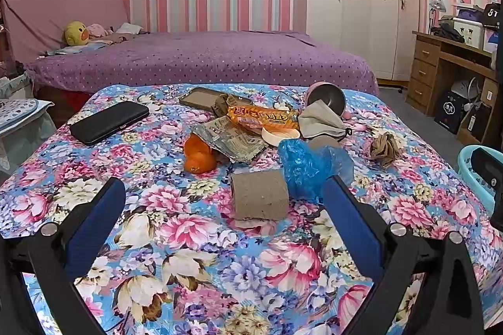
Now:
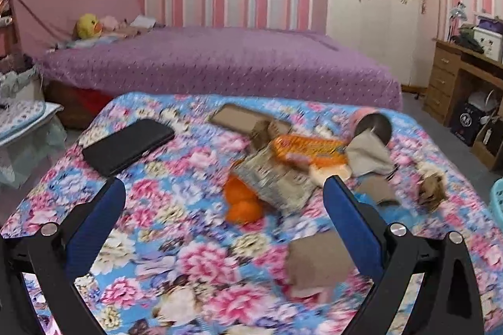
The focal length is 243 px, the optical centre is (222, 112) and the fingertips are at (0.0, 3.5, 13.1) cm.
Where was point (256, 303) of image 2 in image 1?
[201, 228]
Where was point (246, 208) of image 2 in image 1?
[200, 157]
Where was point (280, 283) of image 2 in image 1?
[225, 216]
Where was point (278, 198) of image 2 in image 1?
[228, 150]
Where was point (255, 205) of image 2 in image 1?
[210, 158]
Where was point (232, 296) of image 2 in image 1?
[180, 221]
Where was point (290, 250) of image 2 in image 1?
[232, 187]
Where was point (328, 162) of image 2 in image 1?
[281, 127]
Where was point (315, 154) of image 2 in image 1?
[268, 120]
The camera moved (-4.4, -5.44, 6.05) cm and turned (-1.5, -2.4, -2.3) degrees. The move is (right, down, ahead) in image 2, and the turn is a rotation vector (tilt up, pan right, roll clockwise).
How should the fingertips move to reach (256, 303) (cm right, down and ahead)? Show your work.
In image 1: (201, 228)
Lens distortion: too large to triangulate
Depth ~ 15.2 cm
Right of the camera ~ 2.8 cm
Down from the camera ~ 15.8 cm
Offset = (right, down, depth) - fingertips = (2.8, 15.8, 15.2) - (0.0, 3.5, 13.1) = (2.8, 12.3, 2.1) cm
Between the fingers? no
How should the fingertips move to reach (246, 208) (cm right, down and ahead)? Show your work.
In image 1: (200, 157)
Lens distortion: too large to triangulate
Depth ~ 24.3 cm
Right of the camera ~ 2.6 cm
Down from the camera ~ 10.3 cm
Offset = (right, down, depth) - fingertips = (2.6, 10.3, 24.3) - (0.0, 3.5, 13.1) = (2.6, 6.8, 11.2) cm
Between the fingers? no
